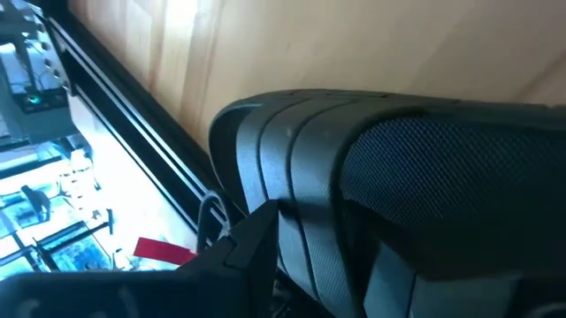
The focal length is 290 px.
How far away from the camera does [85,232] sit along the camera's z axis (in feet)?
11.77

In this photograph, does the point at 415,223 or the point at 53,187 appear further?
the point at 53,187

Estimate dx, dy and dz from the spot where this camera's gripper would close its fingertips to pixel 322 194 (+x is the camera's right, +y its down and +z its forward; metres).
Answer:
(0.001, -0.009, -0.020)

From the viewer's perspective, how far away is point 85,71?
0.29 meters

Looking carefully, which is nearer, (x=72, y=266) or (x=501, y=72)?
(x=501, y=72)

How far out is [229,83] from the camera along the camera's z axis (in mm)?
183

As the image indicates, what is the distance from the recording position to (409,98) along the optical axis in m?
0.10

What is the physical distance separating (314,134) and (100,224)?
439.7cm

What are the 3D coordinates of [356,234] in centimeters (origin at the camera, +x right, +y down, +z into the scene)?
(2.2, 2.3, 8.9)

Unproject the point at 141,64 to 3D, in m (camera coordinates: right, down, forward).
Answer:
(-0.122, -0.082, 0.242)

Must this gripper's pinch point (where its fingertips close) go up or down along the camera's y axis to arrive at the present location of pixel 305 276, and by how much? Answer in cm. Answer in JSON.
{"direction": "down", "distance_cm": 2.7}

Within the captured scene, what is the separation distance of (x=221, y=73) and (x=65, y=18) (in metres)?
0.21

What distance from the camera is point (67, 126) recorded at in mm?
2722

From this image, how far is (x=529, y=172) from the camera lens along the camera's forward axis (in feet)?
0.24

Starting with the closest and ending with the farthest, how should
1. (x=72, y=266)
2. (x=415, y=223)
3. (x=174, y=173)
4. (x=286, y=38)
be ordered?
(x=415, y=223), (x=286, y=38), (x=174, y=173), (x=72, y=266)

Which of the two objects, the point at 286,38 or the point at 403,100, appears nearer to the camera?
the point at 403,100

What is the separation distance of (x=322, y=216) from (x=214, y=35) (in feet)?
0.45

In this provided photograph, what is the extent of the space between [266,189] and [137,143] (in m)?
0.19

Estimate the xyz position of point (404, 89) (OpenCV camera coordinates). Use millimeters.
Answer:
(49, -30, 118)

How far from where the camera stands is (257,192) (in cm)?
12.2

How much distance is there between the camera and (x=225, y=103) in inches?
7.60

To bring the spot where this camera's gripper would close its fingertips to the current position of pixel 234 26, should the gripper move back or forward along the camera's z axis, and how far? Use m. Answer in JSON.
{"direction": "forward", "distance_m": 0.053}

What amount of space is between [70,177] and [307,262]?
4355 millimetres

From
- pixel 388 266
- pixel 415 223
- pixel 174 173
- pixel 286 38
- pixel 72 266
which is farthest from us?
pixel 72 266

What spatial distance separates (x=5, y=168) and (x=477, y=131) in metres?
4.35

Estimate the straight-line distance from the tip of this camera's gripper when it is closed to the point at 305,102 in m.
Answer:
0.04

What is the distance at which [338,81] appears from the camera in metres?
0.14
